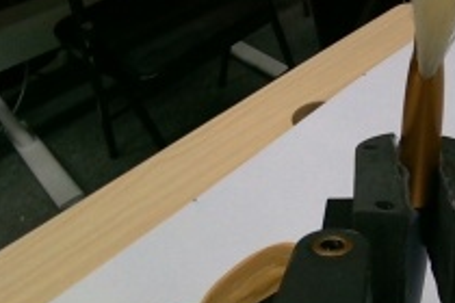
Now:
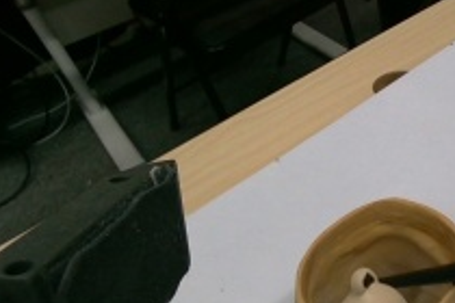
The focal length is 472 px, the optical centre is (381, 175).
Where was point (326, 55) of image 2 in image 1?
[266, 73]
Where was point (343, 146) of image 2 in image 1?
[258, 182]
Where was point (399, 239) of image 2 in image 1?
hidden
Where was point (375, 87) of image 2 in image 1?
[294, 119]
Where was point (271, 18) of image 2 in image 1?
[204, 43]
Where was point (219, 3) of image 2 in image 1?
[150, 30]
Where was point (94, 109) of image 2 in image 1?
[24, 141]
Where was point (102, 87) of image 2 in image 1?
[33, 117]
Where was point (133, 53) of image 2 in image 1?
[65, 79]
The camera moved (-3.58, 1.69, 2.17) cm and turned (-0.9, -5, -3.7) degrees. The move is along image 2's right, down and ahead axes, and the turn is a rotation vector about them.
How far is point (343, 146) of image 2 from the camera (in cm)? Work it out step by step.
In image 1: (258, 182)
Lens distortion: small
Corrected for the turn = (258, 182) rotated by (0.9, 5, 3.7) degrees = (301, 168)
Parallax in x = 301 - 343 = -42 px
Pixels from centre = 301 - 381 = -80 px
Depth = (focal length · move right - pixels from centre · move ahead) / parallax = (472 · (-3.58) - (-80) · 2.17) / (-42) = (-1689.76 - (-173.6)) / (-42) = -1516.16 / (-42) = 36.1 cm
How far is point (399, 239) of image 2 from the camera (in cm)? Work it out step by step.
In image 1: hidden, so can't triangulate
Depth by eye ≈ 23.4 cm
